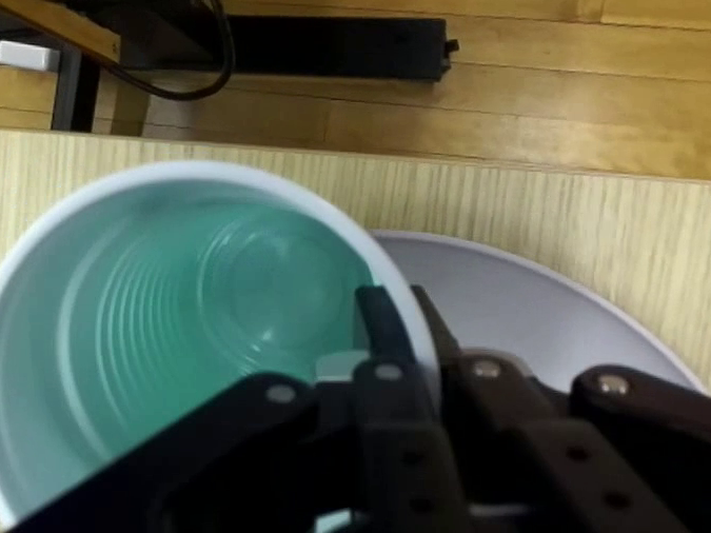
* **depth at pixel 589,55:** 979mm
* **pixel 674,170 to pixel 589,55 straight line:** 170mm
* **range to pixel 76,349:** 188mm
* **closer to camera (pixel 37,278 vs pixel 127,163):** pixel 37,278
